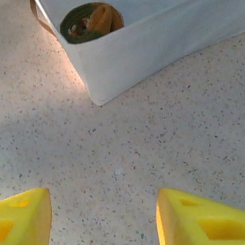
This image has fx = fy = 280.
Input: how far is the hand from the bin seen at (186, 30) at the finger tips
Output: 0.314 m
